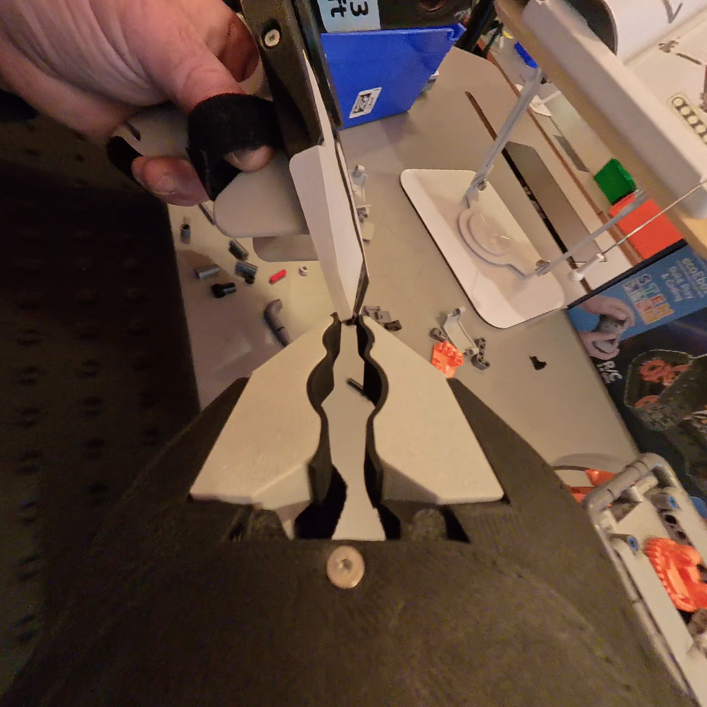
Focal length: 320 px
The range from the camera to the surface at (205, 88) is 11.4 centimeters.
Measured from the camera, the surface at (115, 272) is 19.3 centimeters away.
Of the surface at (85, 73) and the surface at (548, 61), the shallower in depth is the surface at (85, 73).
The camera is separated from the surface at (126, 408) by 16.8 centimeters.
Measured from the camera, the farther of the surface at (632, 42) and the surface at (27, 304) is the surface at (632, 42).
